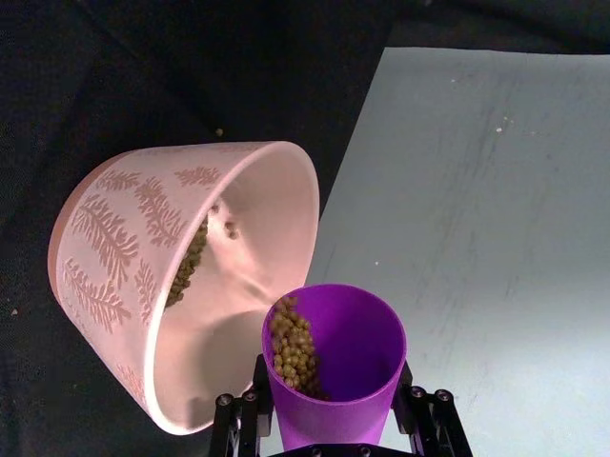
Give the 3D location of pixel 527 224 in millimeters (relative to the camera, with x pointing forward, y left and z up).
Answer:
(668, -400, 9)

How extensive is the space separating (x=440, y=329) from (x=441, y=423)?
58.9cm

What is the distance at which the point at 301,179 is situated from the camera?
0.198 meters

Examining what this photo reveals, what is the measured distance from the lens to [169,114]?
193 millimetres

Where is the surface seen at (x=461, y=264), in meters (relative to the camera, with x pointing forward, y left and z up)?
(0.684, -0.288, -0.064)

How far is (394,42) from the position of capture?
27.99 inches

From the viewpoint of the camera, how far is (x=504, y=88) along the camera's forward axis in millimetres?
730

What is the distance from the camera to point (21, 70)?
128 mm

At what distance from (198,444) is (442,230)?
1.792 ft

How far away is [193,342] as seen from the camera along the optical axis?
0.206 metres

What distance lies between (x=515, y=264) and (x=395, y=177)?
0.270 metres

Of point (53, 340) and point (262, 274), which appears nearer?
point (53, 340)

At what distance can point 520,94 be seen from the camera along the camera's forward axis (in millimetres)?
719

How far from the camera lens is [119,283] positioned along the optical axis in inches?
4.88

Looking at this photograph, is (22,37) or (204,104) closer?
(22,37)

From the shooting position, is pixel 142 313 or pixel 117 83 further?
pixel 117 83

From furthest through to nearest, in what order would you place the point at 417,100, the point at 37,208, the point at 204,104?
1. the point at 417,100
2. the point at 204,104
3. the point at 37,208

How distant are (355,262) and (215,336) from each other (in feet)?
1.793

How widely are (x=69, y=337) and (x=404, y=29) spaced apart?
2.402ft

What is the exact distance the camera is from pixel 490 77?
2.436 feet

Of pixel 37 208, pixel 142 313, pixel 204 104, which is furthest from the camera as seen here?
pixel 204 104

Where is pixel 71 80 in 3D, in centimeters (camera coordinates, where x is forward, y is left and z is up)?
(14.4, 9.0, 5.8)

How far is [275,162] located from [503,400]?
648 millimetres
